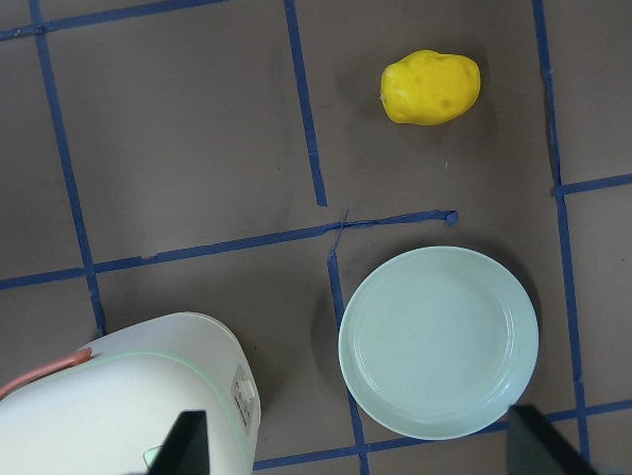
distance from camera to the spot at pixel (199, 401) (inches):
13.3
the spot at pixel (577, 294) depth estimate (inches):
19.7
depth to the spot at pixel (157, 133) (inches):
19.0
the spot at pixel (375, 207) camera distance (inches):
19.3
estimated depth of the spot at pixel (529, 255) (inches):
19.5
far object the spot at pixel (550, 132) vs the spot at pixel (580, 472):
spot at pixel (550, 132)
true distance the spot at pixel (375, 207) to the spot at pixel (157, 133) (inches):
8.9
